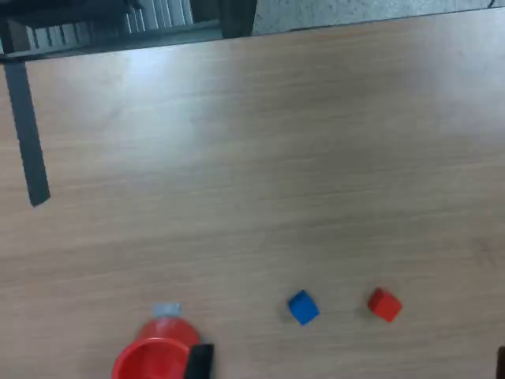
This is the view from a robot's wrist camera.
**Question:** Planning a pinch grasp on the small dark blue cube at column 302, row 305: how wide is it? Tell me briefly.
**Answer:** Around 27 mm across.

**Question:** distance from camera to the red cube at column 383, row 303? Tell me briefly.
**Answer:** Roughly 552 mm.

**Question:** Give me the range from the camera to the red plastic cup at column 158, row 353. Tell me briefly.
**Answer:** Depth: 574 mm.

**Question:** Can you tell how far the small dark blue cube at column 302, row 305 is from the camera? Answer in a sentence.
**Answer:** I'd say 550 mm.

